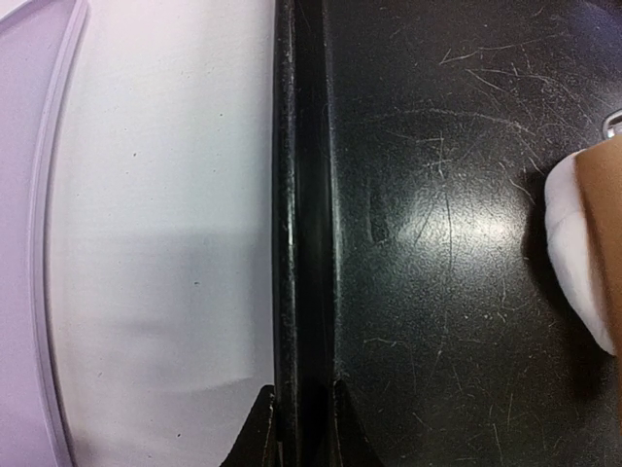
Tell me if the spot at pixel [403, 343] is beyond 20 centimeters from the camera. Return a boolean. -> False
